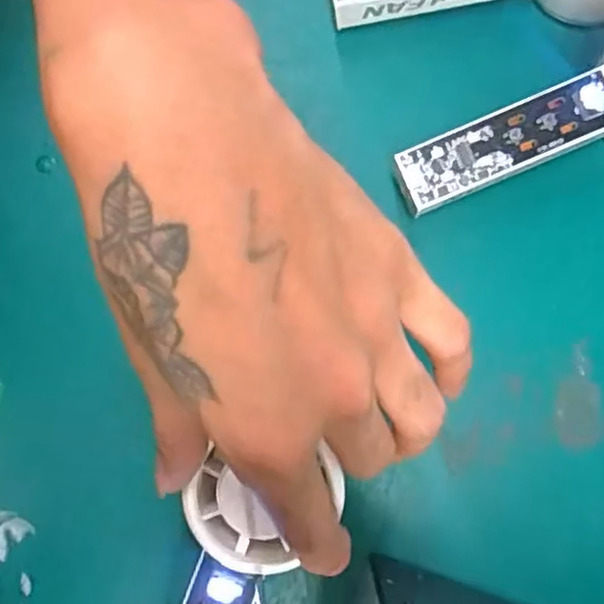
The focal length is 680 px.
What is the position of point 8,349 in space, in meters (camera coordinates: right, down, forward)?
(-0.140, 0.021, 0.322)

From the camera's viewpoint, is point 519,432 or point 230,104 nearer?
point 230,104

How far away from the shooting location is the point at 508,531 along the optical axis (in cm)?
29.8

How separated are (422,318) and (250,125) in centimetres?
8.2

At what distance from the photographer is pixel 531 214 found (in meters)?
0.304

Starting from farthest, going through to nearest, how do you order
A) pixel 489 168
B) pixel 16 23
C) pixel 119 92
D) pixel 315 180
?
pixel 16 23
pixel 489 168
pixel 315 180
pixel 119 92

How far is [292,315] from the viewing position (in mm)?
171

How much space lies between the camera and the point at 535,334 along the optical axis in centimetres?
30.6

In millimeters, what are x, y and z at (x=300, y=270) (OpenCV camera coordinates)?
(-1, -9, 171)

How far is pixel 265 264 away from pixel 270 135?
0.032 meters

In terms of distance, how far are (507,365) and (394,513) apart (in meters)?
0.081

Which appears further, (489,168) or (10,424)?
(10,424)

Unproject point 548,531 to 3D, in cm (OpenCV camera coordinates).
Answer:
(10.5, 9.7, 29.9)

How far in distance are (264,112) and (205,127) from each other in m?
0.017

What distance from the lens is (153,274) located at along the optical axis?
16.4cm

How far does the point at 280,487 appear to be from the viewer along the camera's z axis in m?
0.184

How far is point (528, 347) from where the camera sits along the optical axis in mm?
305

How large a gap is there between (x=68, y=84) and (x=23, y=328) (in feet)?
0.645

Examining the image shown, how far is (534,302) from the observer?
12.03 inches

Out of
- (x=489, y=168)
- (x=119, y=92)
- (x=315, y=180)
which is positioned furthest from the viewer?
(x=489, y=168)

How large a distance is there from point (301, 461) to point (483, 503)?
14.9 centimetres

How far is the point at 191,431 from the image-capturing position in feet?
0.712
